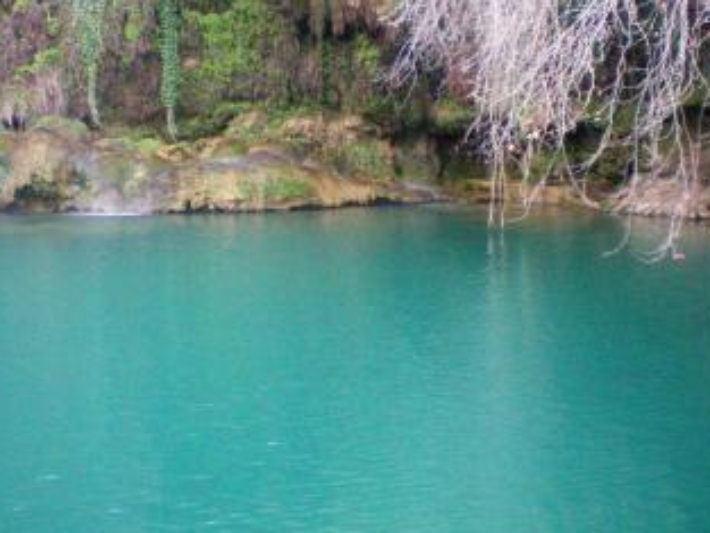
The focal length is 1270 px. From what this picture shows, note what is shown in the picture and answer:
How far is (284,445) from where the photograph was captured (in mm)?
6887

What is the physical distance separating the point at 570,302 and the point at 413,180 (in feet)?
33.6

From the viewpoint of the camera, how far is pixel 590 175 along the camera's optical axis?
19.6 metres

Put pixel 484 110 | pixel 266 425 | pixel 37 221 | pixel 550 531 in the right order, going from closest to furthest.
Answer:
pixel 550 531 < pixel 266 425 < pixel 484 110 < pixel 37 221

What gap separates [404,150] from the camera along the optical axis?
21.4 meters

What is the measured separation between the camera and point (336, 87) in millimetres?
21338

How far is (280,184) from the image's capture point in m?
19.5

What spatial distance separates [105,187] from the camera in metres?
19.2

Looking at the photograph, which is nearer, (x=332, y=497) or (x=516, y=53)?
(x=332, y=497)

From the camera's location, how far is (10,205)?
18807mm

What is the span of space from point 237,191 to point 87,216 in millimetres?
2322

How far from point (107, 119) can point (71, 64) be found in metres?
1.07

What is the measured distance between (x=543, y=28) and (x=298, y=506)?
3.15m

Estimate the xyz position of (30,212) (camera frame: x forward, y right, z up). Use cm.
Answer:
(1885, -489, 82)

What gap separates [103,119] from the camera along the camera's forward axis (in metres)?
20.8

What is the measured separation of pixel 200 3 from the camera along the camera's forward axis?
70.2 ft

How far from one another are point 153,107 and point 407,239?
7.07 meters

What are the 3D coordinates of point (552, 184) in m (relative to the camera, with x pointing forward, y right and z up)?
(20.25, 3.09, 1.29)

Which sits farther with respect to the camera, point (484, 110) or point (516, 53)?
point (484, 110)

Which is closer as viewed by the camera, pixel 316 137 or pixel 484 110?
pixel 484 110

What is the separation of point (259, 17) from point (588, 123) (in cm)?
605

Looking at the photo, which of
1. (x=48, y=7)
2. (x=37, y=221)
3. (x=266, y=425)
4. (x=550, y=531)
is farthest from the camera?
(x=48, y=7)

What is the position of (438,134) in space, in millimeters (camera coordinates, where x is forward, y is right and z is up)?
(21209, 1382, 2186)
